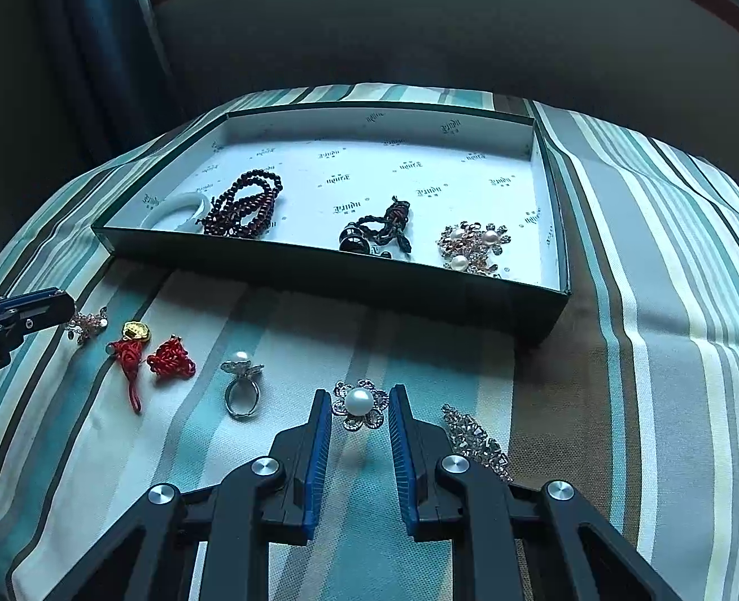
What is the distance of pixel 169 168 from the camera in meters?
0.279

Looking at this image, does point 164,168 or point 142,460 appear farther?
point 164,168

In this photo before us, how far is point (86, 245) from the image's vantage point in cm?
25.9

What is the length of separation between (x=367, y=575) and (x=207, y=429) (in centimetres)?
9.4

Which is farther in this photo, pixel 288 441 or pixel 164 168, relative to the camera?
pixel 164 168

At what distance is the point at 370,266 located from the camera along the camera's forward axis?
151 mm

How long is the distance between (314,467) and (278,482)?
0.011m

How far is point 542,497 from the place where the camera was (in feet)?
0.204

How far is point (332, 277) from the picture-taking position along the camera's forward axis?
0.166 meters

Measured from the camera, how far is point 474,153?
0.272 meters

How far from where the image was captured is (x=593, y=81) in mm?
512

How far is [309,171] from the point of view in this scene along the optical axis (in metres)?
0.272

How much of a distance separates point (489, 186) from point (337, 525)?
0.234 meters

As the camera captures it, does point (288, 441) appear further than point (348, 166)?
No

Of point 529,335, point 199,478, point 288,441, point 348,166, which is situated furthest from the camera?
point 348,166

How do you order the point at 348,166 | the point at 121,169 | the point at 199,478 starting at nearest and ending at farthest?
the point at 199,478
the point at 348,166
the point at 121,169

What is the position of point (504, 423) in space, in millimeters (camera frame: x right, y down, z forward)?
(57, 50, 130)

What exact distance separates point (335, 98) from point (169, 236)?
392 mm

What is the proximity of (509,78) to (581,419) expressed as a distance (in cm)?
73.2

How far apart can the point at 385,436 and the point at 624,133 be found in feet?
1.789

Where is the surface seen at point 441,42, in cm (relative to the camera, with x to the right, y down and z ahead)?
(15.5, -54.6, 57.0)

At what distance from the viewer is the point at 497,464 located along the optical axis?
0.370 feet

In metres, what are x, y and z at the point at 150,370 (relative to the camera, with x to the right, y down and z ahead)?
(-0.120, 0.038, 0.160)
